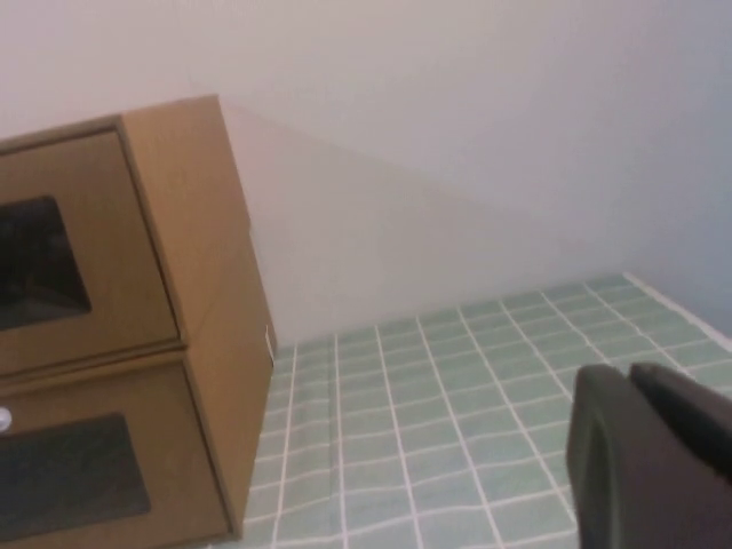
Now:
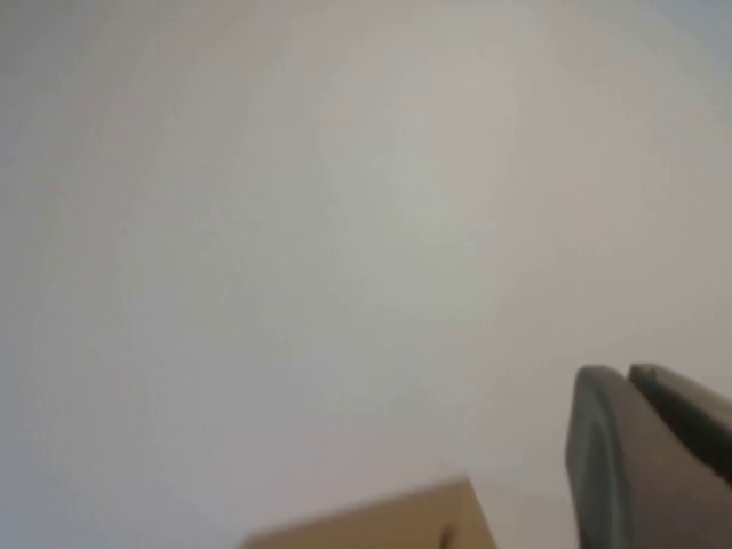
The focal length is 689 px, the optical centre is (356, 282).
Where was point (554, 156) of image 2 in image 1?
out of view
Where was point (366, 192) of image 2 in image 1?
out of view
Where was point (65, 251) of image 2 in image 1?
out of view
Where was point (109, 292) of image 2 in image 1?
out of view
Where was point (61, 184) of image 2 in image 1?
out of view
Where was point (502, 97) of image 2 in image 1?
out of view
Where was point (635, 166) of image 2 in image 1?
out of view
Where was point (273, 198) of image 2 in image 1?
out of view
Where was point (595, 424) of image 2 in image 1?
on the gripper
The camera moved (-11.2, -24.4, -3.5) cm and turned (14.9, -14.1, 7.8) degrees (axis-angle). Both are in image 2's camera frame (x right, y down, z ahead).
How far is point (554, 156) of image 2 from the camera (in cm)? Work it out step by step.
Match in image 1: out of view, so can't triangulate
Depth by eye: about 73.2 cm
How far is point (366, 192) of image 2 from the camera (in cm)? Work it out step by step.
Match in image 1: out of view, so can't triangulate
Depth by eye: about 72.5 cm
